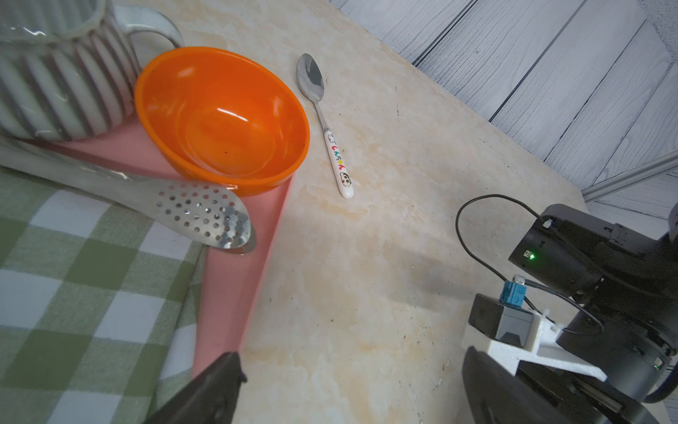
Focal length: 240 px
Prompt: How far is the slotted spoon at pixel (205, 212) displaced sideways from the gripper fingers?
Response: left: 0.085 m

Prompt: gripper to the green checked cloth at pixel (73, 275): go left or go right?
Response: left

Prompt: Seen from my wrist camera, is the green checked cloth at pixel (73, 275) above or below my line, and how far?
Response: up: 0.007 m

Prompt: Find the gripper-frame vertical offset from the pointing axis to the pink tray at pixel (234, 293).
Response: down: 0.039 m

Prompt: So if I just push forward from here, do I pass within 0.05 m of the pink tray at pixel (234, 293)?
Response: no

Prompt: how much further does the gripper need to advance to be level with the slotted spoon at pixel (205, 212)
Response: approx. 0.068 m

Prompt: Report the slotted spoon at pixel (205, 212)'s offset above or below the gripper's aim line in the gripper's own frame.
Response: up: 0.030 m

